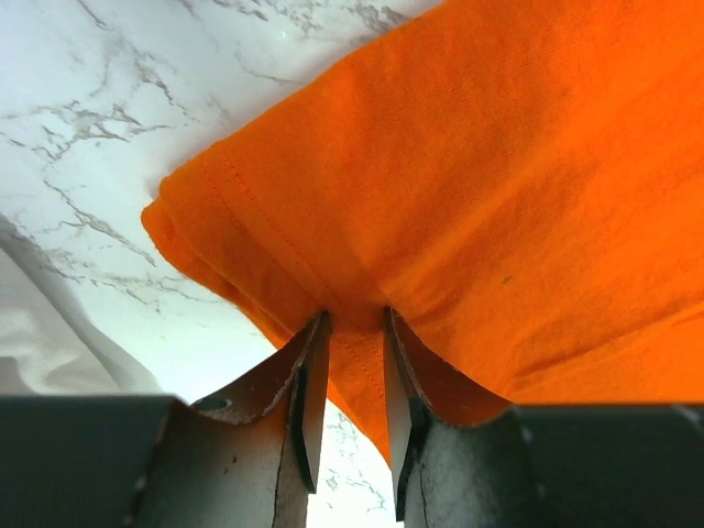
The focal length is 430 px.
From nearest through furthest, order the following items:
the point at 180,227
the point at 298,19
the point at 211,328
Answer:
the point at 298,19 → the point at 180,227 → the point at 211,328

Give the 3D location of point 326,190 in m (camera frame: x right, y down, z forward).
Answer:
(-0.009, -0.022, 0.126)

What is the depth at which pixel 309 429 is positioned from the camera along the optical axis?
0.101m

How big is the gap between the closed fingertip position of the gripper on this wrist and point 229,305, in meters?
0.043

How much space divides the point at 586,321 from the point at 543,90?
0.280ft

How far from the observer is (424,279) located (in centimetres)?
14.3

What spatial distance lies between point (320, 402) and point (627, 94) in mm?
122

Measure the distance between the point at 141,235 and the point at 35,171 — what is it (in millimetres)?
32

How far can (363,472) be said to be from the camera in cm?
20.9

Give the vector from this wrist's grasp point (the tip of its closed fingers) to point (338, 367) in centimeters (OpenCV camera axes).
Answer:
(-0.6, 1.9, 1.0)

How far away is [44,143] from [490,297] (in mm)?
142

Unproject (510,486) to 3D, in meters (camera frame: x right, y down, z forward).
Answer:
(0.013, 0.019, 0.038)

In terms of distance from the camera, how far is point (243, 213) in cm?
13.0

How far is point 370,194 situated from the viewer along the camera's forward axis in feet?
0.417

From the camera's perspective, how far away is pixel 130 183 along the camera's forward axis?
0.124 m

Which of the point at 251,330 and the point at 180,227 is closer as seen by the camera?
the point at 180,227

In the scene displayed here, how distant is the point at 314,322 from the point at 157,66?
8.0 cm

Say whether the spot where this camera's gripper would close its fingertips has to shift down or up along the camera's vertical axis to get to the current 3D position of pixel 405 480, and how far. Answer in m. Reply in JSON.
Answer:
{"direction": "down", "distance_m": 0.026}

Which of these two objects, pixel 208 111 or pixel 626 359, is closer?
pixel 208 111

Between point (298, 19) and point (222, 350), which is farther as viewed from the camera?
point (222, 350)

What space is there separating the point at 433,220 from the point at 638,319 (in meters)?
0.089

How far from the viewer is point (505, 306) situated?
15.1 cm

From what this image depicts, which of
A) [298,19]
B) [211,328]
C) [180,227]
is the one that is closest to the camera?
[298,19]

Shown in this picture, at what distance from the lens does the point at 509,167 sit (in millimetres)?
126

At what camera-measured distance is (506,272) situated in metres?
0.144

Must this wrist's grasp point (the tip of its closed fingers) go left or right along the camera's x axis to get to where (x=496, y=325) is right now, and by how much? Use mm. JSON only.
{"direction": "right", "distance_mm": 51}

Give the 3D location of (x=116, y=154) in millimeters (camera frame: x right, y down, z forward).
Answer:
(-68, -31, 120)
